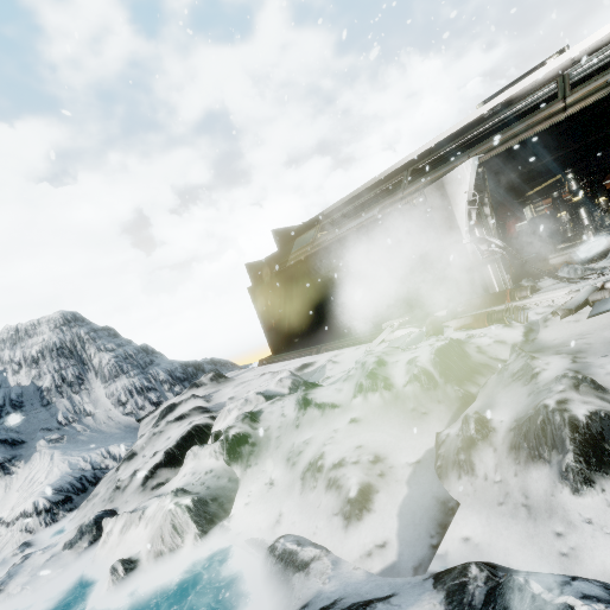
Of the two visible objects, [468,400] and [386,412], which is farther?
[386,412]

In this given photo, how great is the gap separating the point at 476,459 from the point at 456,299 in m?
4.90

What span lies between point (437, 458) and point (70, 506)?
8117mm

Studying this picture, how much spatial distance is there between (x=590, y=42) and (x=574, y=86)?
1967 mm

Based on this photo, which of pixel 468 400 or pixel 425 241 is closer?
pixel 468 400

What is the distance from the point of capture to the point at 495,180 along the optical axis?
13688 millimetres

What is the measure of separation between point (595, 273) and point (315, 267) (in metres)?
6.95

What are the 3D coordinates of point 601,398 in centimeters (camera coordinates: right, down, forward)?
(244, 77, 301)

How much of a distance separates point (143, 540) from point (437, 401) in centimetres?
434

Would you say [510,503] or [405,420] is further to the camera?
[405,420]

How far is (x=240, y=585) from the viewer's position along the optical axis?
4.08 meters

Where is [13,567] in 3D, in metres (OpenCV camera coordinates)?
(-4.55, 4.13, 6.04)

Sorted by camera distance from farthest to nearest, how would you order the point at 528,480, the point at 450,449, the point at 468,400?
the point at 468,400 → the point at 450,449 → the point at 528,480

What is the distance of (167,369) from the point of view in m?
14.7

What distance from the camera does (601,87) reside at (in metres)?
6.11

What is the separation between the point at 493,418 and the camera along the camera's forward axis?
368cm

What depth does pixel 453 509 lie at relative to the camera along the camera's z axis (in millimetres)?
3398

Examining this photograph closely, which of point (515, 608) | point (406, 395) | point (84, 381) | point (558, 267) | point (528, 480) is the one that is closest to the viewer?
point (515, 608)

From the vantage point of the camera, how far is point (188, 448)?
738cm

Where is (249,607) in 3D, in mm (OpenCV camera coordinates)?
(-536, 2970, 3685)

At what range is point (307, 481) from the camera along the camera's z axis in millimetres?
4655

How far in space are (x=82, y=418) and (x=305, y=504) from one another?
35.8ft

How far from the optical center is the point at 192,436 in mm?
7483
